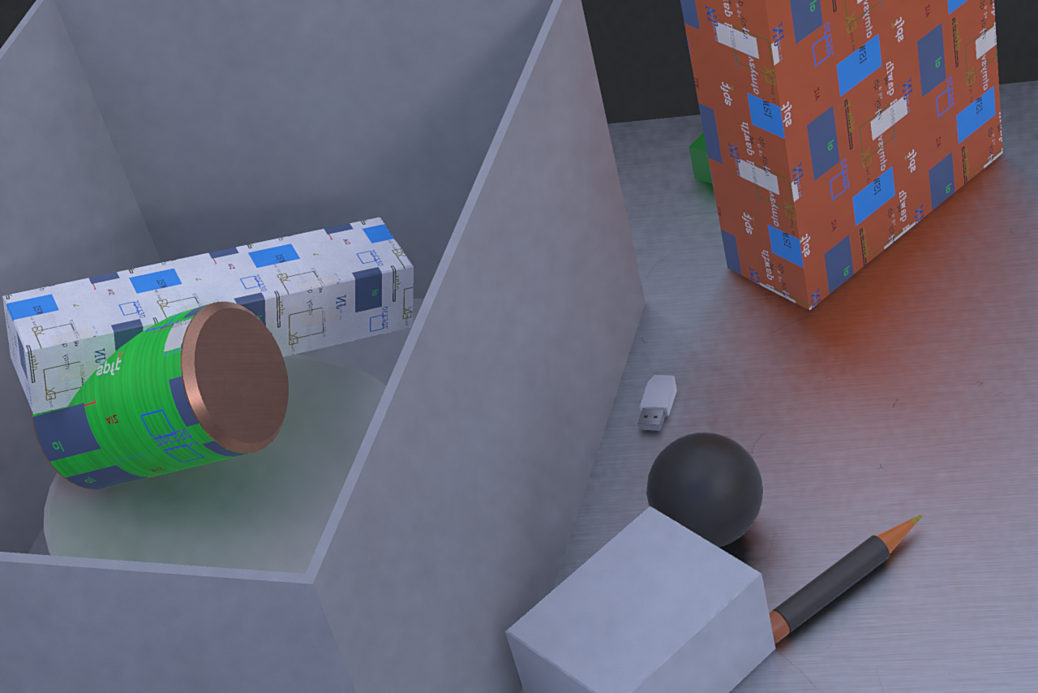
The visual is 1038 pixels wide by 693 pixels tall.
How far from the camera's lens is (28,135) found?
1101 mm

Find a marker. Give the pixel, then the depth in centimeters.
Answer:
(836, 579), 97.4 centimeters

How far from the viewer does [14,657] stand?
2.748 feet

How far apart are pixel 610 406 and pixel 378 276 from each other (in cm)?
15.6

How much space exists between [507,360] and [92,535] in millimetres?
235

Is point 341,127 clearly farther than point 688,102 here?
No

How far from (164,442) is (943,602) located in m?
0.374

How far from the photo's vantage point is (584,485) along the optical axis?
1.066 m

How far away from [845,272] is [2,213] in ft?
1.494

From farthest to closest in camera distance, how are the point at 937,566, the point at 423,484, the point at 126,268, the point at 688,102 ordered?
the point at 688,102, the point at 126,268, the point at 937,566, the point at 423,484

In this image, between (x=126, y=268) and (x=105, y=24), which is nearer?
(x=105, y=24)

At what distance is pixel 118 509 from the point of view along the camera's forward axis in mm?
1042

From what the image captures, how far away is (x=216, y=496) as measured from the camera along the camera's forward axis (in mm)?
1044

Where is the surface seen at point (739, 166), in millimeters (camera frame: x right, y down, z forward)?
(118, -96, 1104)

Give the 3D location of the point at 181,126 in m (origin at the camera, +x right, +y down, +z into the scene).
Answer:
(-0.190, -0.123, 1.161)

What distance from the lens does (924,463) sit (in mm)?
1034

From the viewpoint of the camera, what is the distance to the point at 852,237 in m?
1.133

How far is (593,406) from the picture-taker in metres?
1.077

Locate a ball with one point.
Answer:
[707,486]
